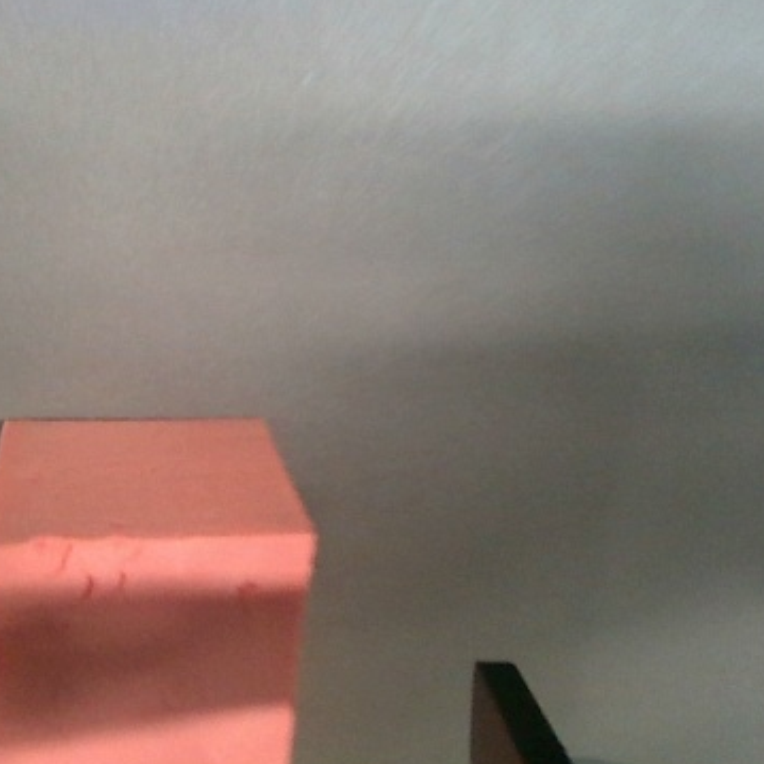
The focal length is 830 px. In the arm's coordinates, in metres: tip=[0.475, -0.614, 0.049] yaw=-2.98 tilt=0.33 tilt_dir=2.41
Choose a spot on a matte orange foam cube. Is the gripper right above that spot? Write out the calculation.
Matte orange foam cube: pixel (145, 547)
Spot straight below the gripper: (231, 703)
Gap right in the picture ≈ -0.014 m
Gap up in the picture ≈ 0.043 m
Picture right, in the arm's axes = (cos(yaw), sin(yaw)) = (cos(-2.98), sin(-2.98)) = (-0.987, -0.161)
Picture up, in the arm's axes = (-sin(yaw), cos(yaw)) = (0.161, -0.987)
Move = gap right * picture right + gap up * picture up = -0.014 * (-0.987, -0.161) + 0.043 * (0.161, -0.987) = (0.021, -0.040) m
Target = tip + move = (0.475, -0.614) + (0.021, -0.040) = (0.496, -0.654) m
Length of the move = sqrt(0.021^2 + (-0.040)^2) = 0.045 m
Lined up (within 0.02 m)? 0.045 >= 0.02, so no
